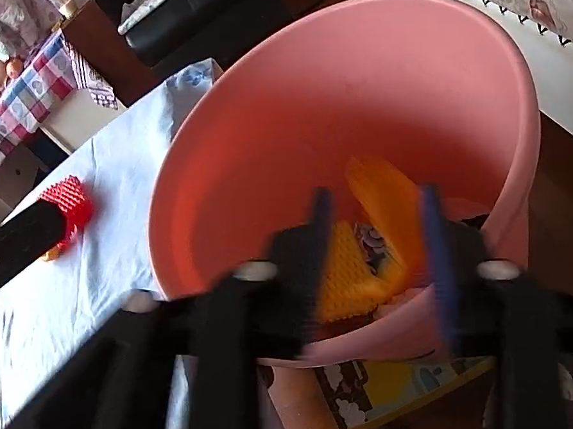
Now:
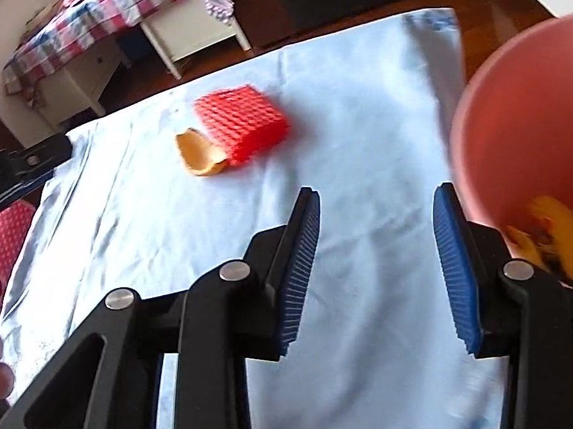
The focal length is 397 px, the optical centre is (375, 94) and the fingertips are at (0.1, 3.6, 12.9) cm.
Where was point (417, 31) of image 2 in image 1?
[174, 93]
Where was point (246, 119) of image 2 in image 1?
[59, 208]
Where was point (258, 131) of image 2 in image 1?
[70, 216]
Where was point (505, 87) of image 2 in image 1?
[220, 127]
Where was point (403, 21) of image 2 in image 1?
[165, 86]
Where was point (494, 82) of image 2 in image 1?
[200, 127]
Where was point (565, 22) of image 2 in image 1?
[280, 37]
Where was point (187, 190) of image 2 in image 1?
[45, 275]
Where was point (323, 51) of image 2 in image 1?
[117, 130]
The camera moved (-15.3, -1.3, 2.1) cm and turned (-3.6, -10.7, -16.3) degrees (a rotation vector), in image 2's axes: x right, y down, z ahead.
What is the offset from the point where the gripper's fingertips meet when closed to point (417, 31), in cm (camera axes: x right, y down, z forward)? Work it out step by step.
Match in image 1: (174, 93)
Lens distortion: too large to triangulate
Depth by eye ~ 35.2 cm
Right of the camera = (x - centre x) * depth / focal length = (417 - 375) * 35.2 / 397 = 3.7 cm
Down from the camera = (y - centre y) * depth / focal length = (31 - 94) * 35.2 / 397 = -5.6 cm
Offset = (right, down, depth) - fingertips = (3.7, -5.6, 35.2) - (0.1, 3.6, 12.9) = (3.6, -9.2, 22.3) cm
If I closed now, would that point be between the fingertips? no
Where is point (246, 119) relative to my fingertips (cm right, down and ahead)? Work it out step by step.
Match in image 1: (59, 208)
Lens distortion: too large to triangulate
Depth by eye ~ 30.6 cm
Right of the camera ~ -10.4 cm
Down from the camera ~ 2.0 cm
Offset = (right, down, depth) - fingertips = (-10.4, 2.0, 30.6) - (0.1, 3.6, 12.9) = (-10.5, -1.6, 17.7) cm
If I closed now, would that point be between the fingertips? no
